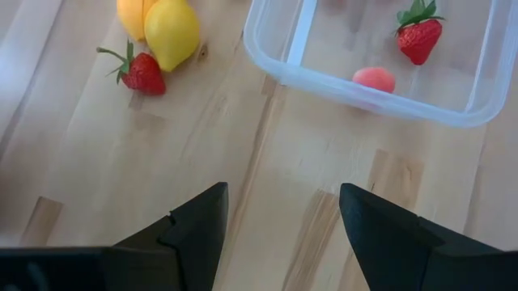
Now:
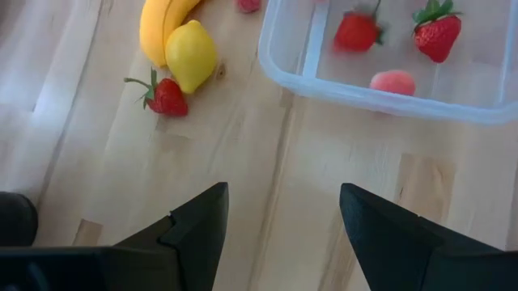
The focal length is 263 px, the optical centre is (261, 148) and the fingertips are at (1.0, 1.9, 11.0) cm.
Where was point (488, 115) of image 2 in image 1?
[461, 118]
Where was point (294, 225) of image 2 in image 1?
[267, 215]
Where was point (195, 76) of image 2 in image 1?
[175, 54]
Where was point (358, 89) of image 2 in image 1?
[342, 81]
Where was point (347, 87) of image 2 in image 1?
[332, 80]
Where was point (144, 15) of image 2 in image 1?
out of view
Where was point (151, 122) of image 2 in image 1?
[124, 99]
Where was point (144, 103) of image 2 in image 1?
[118, 77]
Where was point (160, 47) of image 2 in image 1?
[139, 18]
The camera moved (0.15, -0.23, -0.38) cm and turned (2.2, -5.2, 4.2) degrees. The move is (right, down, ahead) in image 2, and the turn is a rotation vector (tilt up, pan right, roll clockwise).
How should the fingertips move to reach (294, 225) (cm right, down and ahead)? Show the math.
Match in image 1: (267, 215)
Lens distortion: small
Without the rotation = (267, 215) rotated by (-2.2, 5.2, -4.2) degrees = (297, 225)
Disparity in x = 297 − 294 = 3 px, too small to triangulate
Depth by eye ≈ 22.0 cm
Right of the camera ≈ 2.8 cm
Down from the camera ≈ 6.6 cm
Offset = (right, down, depth) − fingertips = (2.8, 6.6, 22.0) − (1.0, 1.9, 11.0) = (1.8, 4.7, 11.0) cm
Between the fingers? no
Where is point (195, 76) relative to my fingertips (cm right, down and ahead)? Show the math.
Match in image 1: (175, 54)
Lens distortion: small
Without the rotation = (175, 54) rotated by (-2.2, 5.2, -4.2) degrees = (196, 73)
Disparity in y = 73 − 76 = -3 px, too small to triangulate
Depth by eye ≈ 22.4 cm
Right of the camera = (x − centre x) × depth / focal length = (195 − 261) × 22.4 / 263 = -5.6 cm
Down from the camera = (y − centre y) × depth / focal length = (76 − 148) × 22.4 / 263 = -6.1 cm
Offset = (right, down, depth) − fingertips = (-5.6, -6.1, 22.4) − (1.0, 1.9, 11.0) = (-6.6, -8.0, 11.4) cm
Between the fingers? no
